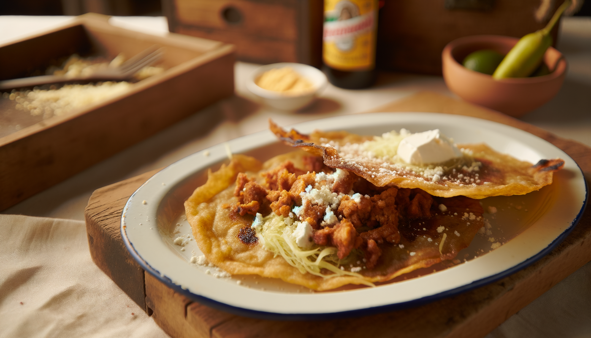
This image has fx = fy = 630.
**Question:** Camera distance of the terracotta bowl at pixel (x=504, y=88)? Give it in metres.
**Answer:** About 0.59 m

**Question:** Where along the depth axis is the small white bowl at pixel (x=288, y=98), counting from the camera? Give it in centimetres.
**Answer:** About 64 cm

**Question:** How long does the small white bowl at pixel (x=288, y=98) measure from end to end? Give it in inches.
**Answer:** About 3 in

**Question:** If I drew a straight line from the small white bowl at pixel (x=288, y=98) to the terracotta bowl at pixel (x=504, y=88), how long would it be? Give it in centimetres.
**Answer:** About 21 cm

